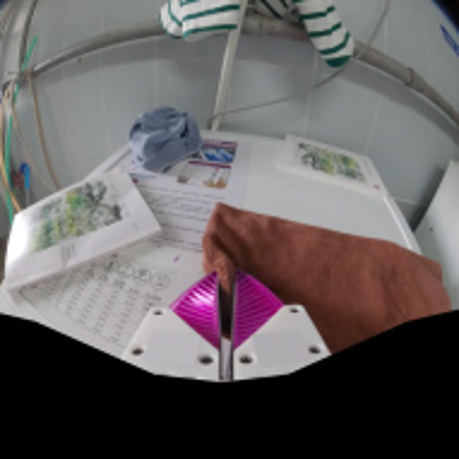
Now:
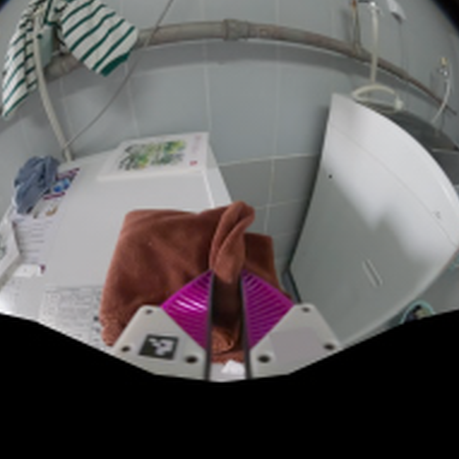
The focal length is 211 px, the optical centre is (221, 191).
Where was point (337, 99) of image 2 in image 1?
[453, 167]
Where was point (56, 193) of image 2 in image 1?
[212, 162]
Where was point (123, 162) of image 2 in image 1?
[305, 158]
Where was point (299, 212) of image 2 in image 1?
hidden
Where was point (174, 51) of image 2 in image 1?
[360, 71]
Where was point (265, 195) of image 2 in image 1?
hidden
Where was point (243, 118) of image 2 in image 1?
[390, 156]
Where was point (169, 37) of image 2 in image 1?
[375, 61]
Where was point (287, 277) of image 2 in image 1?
hidden
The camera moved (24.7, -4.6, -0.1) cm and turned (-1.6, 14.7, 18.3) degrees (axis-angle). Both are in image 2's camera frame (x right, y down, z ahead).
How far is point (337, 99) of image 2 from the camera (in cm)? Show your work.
In image 1: (453, 167)
Lens distortion: too large to triangulate
Estimated depth ≈ 44.7 cm
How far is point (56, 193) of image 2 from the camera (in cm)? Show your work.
In image 1: (212, 162)
Lens distortion: too large to triangulate
Estimated depth ≈ 36.6 cm
